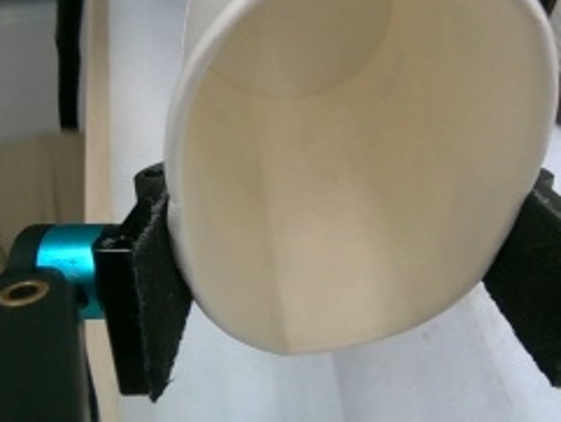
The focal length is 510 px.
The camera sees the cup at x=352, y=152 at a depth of 0.123 metres.
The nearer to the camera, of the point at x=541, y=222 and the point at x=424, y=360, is the point at x=541, y=222.
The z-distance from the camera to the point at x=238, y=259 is 0.099 metres.
